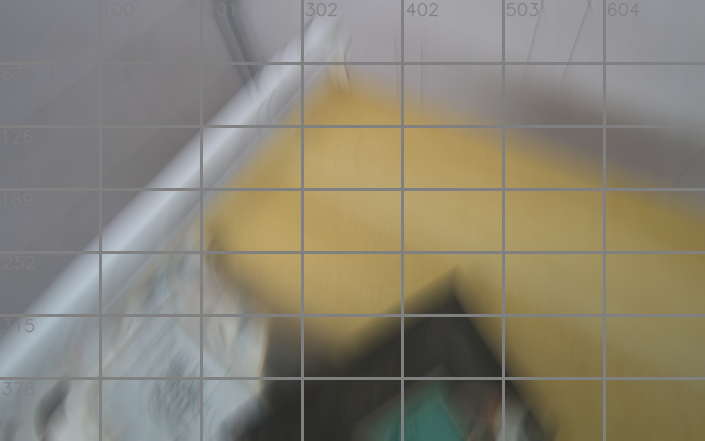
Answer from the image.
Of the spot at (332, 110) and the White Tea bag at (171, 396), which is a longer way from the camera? the spot at (332, 110)
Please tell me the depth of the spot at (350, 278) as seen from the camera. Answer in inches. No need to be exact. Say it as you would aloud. six inches
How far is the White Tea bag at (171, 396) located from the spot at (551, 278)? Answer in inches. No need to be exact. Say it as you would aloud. five inches
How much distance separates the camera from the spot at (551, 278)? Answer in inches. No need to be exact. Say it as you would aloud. five inches
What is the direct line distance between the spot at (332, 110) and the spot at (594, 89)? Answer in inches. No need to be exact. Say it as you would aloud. eleven inches
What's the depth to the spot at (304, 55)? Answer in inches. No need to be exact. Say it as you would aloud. seven inches
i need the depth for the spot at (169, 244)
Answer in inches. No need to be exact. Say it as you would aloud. six inches
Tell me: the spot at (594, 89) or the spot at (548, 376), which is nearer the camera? the spot at (548, 376)
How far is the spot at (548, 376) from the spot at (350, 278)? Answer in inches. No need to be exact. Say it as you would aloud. three inches
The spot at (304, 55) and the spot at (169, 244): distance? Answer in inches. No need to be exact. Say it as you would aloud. four inches
